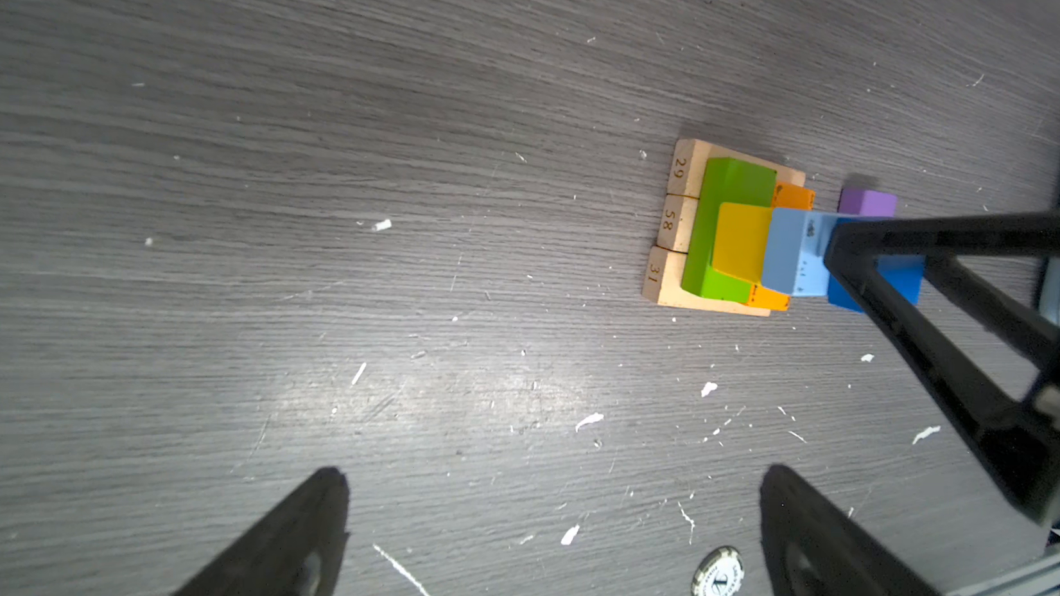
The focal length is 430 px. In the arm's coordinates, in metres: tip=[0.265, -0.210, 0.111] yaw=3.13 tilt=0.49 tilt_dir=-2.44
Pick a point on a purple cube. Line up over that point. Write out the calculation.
Purple cube: pixel (860, 201)
Where the gripper would land: (454, 339)
Offset right in the picture ~ 0.231 m
Offset up in the picture ~ 0.051 m
Picture right, in the arm's axes = (cos(yaw), sin(yaw)) = (cos(3.13), sin(3.13)) = (-1.000, 0.012)
Picture up, in the arm's axes = (-sin(yaw), cos(yaw)) = (-0.012, -1.000)
Move = offset right * picture right + offset up * picture up = 0.231 * (-1.000, 0.012) + 0.051 * (-0.012, -1.000) = (-0.232, -0.048) m
Target = tip + move = (0.265, -0.210) + (-0.232, -0.048) = (0.033, -0.258) m
Length of the move = sqrt((-0.232)**2 + (-0.048)**2) = 0.237 m
Lined up before the move (within 0.02 m)? 0.237 >= 0.02, so no
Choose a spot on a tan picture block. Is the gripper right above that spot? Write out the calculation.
Tan picture block: pixel (663, 273)
Where the gripper would land: (454, 339)
Offset right in the picture ~ 0.098 m
Offset up in the picture ~ 0.022 m
Picture right, in the arm's axes = (cos(yaw), sin(yaw)) = (cos(3.13), sin(3.13)) = (-1.000, 0.012)
Picture up, in the arm's axes = (-sin(yaw), cos(yaw)) = (-0.012, -1.000)
Move = offset right * picture right + offset up * picture up = 0.098 * (-1.000, 0.012) + 0.022 * (-0.012, -1.000) = (-0.098, -0.021) m
Target = tip + move = (0.265, -0.210) + (-0.098, -0.021) = (0.167, -0.231) m
Length of the move = sqrt((-0.098)**2 + (-0.021)**2) = 0.100 m
Lined up (within 0.02 m)? 0.100 >= 0.02, so no
